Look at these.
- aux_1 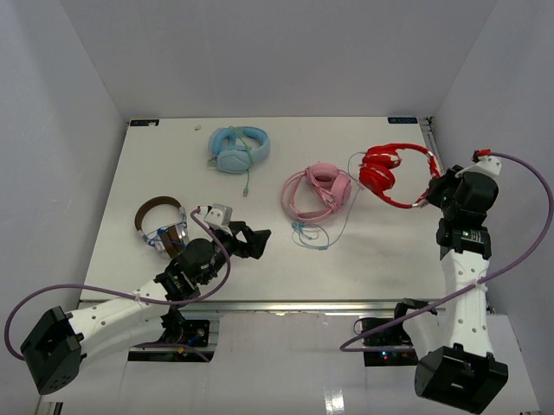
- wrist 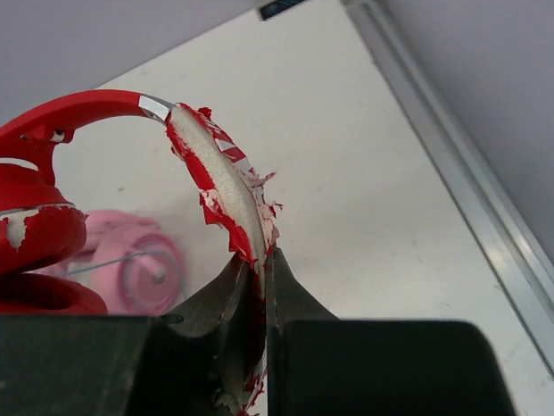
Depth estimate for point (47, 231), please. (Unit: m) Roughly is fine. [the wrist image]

Roughly 0.15m

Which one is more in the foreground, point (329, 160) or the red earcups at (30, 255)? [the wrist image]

The red earcups at (30, 255)

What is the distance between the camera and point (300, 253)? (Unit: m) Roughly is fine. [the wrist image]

Roughly 0.39m

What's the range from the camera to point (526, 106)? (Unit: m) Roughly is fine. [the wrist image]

Roughly 0.30m

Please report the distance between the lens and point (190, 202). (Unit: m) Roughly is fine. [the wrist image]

Roughly 0.46m

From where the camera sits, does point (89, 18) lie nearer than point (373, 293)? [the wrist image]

No

